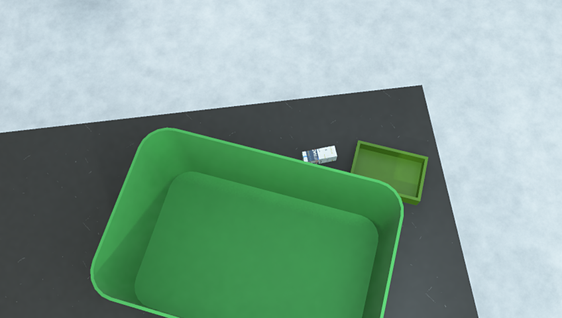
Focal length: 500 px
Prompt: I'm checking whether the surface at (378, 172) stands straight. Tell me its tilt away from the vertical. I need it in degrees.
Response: 90

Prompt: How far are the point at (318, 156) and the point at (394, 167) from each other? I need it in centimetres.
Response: 13.9

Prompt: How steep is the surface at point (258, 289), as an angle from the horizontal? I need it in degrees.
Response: 0

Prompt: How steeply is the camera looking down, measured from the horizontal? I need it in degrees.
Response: 70

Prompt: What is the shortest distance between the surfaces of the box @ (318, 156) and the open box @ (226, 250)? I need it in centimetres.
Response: 5.8

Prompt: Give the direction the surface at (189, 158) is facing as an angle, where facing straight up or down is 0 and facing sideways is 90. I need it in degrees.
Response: 90

